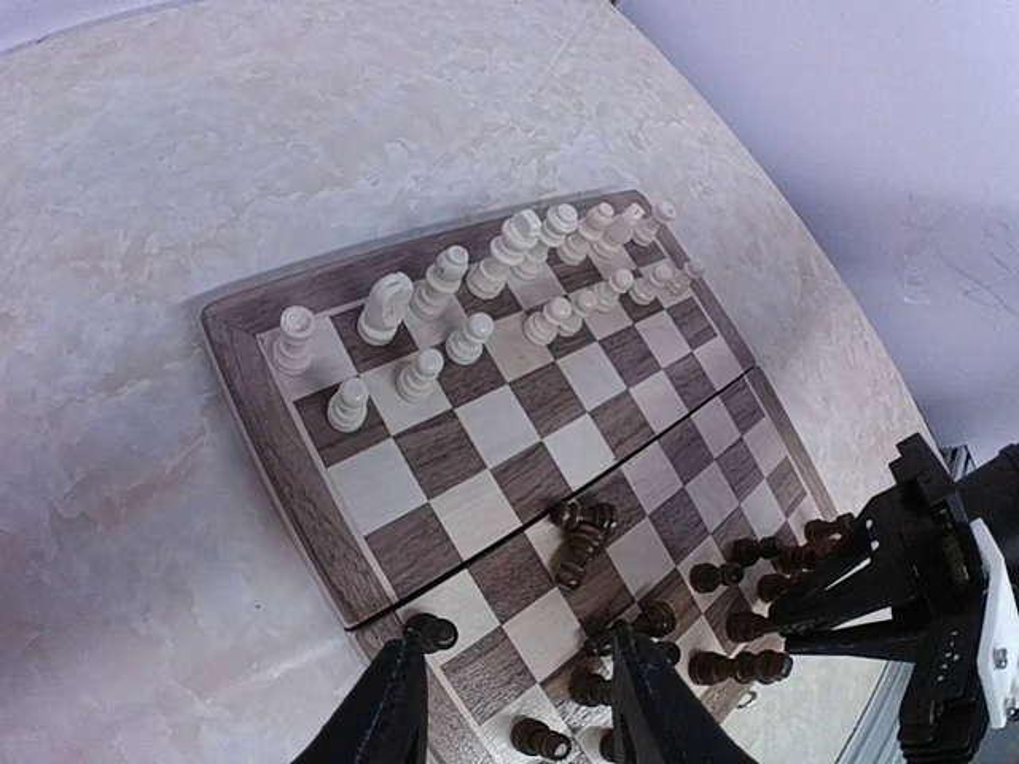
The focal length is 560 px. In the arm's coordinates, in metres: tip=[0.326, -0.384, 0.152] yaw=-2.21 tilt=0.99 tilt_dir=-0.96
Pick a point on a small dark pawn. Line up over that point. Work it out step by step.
Small dark pawn: at (437, 632)
Spot straight below the gripper: (371, 648)
Offset right in the picture ≈ 0.012 m
Offset up in the picture ≈ 0.007 m
Picture right, in the arm's axes = (cos(yaw), sin(yaw)) = (cos(-2.21), sin(-2.21)) = (-0.597, -0.803)
Picture up, in the arm's axes = (-sin(yaw), cos(yaw)) = (0.803, -0.597)
Move = offset right * picture right + offset up * picture up = 0.012 * (-0.597, -0.803) + 0.007 * (0.803, -0.597) = (-0.002, -0.014) m
Goal = tip + move = (0.326, -0.384) + (-0.002, -0.014) = (0.324, -0.398) m
Length of the move = sqrt((-0.002)^2 + (-0.014)^2) = 0.014 m
Lined up to begin with (within 0.02 m)? 0.014 < 0.02, so yes
